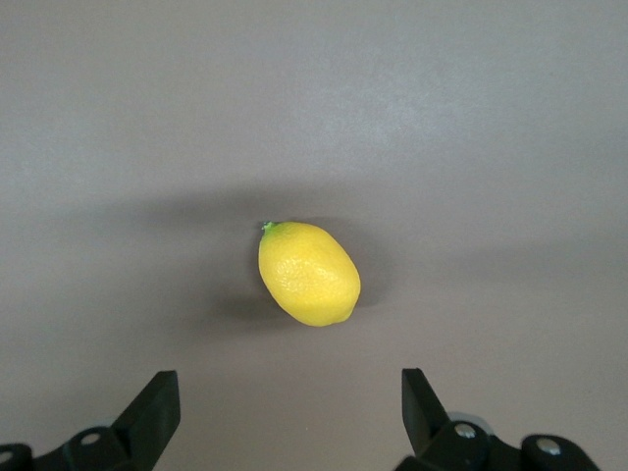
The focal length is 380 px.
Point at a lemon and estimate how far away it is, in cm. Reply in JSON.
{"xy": [308, 272], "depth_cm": 27.5}
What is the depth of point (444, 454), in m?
0.094
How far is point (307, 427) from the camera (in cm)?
36.0
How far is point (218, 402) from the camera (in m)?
0.355
